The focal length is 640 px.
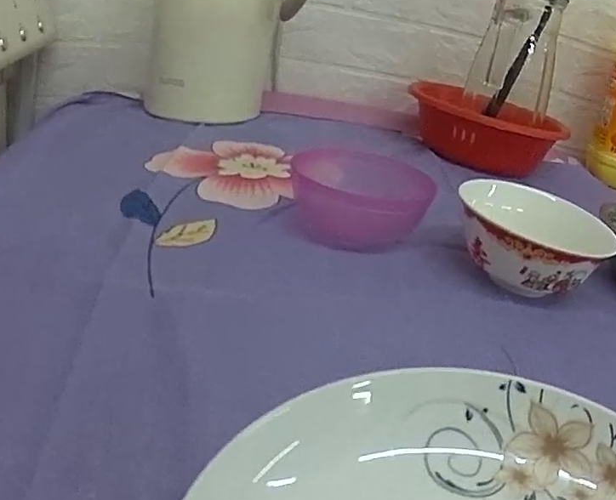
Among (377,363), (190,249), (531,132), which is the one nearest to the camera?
(377,363)

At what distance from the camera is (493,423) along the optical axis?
0.193 meters

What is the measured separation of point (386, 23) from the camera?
750 mm

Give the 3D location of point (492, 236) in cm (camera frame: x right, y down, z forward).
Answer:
(11.1, -1.0, 37.6)

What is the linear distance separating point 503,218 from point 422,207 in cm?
7.5

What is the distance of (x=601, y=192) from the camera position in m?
0.686

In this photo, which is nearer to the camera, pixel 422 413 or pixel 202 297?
pixel 422 413

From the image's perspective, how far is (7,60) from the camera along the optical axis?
0.569 meters

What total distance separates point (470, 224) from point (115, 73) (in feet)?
1.782

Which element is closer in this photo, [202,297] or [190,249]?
[202,297]

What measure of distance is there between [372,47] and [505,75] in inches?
7.46

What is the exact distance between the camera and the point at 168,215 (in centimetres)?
42.4

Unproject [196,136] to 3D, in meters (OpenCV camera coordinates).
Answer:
(-0.105, -0.109, 0.589)

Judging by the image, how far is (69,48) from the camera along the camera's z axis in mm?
736

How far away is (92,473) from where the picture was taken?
215mm

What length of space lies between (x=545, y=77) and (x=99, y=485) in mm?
605

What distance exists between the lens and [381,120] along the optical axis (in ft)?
2.479

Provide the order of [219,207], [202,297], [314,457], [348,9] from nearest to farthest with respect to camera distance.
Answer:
[314,457], [202,297], [219,207], [348,9]

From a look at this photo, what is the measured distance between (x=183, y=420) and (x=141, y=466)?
3.1 cm

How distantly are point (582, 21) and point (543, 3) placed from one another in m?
0.199

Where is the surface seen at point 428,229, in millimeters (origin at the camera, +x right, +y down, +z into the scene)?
(90, -17, 474)

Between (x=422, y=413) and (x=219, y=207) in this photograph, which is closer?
(x=422, y=413)

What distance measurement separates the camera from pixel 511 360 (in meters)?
0.328
